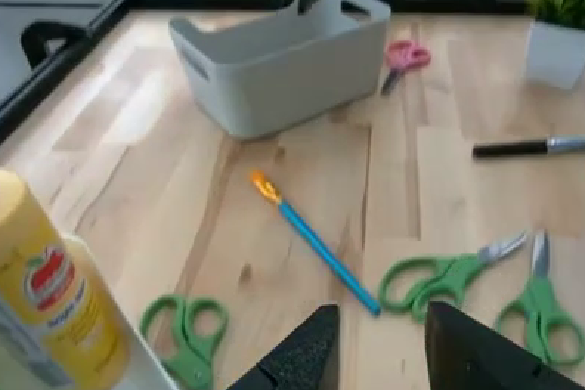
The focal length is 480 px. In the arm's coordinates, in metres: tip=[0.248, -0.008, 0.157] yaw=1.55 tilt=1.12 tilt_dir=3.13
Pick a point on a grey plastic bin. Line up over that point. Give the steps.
Grey plastic bin: pixel (284, 65)
Where the gripper would land: below the picture
Gap right in the picture ≈ -0.062 m
Gap up in the picture ≈ 0.338 m
Picture right, in the arm's axes = (cos(yaw), sin(yaw)) = (cos(1.55), sin(1.55)) = (0.021, 1.000)
Picture up, in the arm's axes = (-sin(yaw), cos(yaw)) = (-1.000, 0.021)
Move = gap right × picture right + gap up × picture up = -0.062 × (0.021, 1.000) + 0.338 × (-1.000, 0.021) = (-0.339, -0.055) m
Target = tip + move = (0.248, -0.008) + (-0.339, -0.055) = (-0.091, -0.063) m
Length of the move = √((-0.339)² + (-0.055)²) = 0.343 m
Lined up before the move (within 0.02 m)? 0.343 ≥ 0.02, so no
